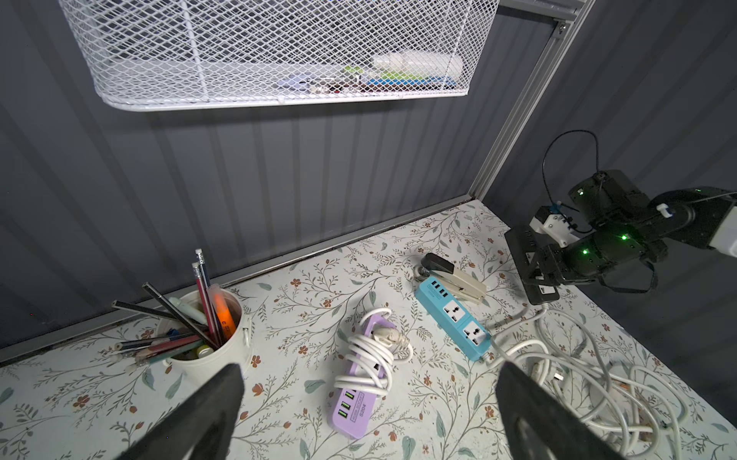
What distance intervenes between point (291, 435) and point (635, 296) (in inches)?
29.31

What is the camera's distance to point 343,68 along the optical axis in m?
0.295

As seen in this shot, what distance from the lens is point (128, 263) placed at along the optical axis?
0.398m

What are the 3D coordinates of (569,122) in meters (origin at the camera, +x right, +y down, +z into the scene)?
(0.467, -0.234, 0.599)

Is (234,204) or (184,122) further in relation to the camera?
(234,204)

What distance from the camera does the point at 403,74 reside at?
1.068ft

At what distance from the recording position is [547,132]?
2.106 ft

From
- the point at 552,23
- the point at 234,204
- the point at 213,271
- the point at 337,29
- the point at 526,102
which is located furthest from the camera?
the point at 526,102

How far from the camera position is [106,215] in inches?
13.38

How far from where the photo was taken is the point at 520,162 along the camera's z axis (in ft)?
2.349

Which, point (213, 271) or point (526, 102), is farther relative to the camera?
point (526, 102)

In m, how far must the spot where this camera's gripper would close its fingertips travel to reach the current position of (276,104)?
0.226

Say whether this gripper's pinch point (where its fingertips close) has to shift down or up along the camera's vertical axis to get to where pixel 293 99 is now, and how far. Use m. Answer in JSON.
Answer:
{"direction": "up", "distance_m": 0.164}

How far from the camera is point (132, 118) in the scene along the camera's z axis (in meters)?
0.291

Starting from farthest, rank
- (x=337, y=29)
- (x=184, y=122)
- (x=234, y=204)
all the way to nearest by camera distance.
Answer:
(x=234, y=204)
(x=184, y=122)
(x=337, y=29)

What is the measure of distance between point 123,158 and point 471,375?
1.935ft

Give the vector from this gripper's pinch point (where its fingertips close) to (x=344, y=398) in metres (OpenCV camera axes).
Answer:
(-0.032, 0.163, 0.254)

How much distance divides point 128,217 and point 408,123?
1.561 feet

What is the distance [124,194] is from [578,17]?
85.2 centimetres

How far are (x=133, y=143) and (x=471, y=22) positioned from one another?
41.6 cm

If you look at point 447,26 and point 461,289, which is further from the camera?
point 461,289

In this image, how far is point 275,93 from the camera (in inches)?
9.27

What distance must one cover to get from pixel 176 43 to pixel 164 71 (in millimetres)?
21

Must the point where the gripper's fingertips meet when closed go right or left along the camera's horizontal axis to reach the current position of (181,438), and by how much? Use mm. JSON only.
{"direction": "left", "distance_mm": 49}

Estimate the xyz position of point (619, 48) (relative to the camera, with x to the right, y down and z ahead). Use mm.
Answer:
(489, -331, 502)

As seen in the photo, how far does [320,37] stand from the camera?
283 millimetres

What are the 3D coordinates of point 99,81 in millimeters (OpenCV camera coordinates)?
(-181, -93, 174)
